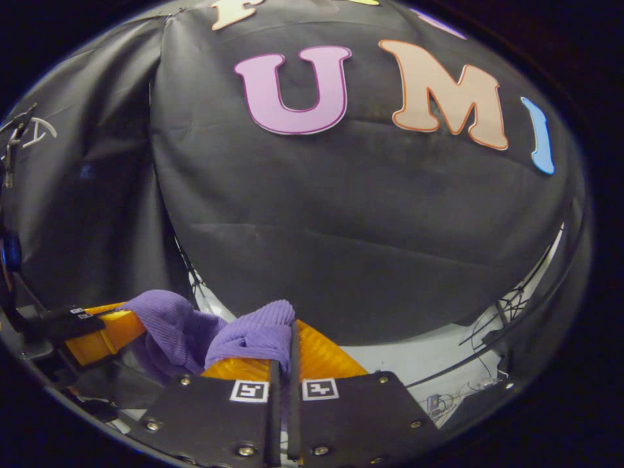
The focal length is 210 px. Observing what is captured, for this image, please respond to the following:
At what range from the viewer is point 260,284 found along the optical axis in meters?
0.65

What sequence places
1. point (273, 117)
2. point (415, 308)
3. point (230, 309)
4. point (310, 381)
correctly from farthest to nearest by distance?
point (230, 309) → point (415, 308) → point (273, 117) → point (310, 381)

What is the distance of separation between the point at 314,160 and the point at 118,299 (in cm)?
75.7

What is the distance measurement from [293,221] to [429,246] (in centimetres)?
36.8

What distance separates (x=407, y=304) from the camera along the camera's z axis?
0.59 m

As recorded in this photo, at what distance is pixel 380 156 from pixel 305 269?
1.297 ft

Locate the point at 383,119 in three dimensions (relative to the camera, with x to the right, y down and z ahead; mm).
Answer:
(165, -280, 366)

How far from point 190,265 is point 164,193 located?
0.34 meters

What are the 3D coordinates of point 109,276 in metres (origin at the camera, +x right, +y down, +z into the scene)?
(-0.604, 0.145, 0.384)

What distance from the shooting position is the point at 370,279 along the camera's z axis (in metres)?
0.57

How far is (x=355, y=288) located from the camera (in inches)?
23.29

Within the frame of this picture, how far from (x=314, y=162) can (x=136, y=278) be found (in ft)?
2.23

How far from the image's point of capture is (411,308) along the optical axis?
1.940ft

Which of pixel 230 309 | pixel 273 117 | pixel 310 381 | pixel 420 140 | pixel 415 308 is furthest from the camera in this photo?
pixel 230 309

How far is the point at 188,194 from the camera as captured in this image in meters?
0.53

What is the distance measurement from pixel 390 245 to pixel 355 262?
11.0cm

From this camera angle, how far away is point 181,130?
0.44 m

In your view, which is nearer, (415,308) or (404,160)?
(404,160)

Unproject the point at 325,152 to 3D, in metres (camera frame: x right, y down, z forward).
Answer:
(0.035, -0.210, 0.439)

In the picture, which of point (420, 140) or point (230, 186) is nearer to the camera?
point (420, 140)

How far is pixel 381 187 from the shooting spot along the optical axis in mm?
448

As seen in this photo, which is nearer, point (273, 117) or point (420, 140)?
point (420, 140)

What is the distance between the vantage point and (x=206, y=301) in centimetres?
82.9
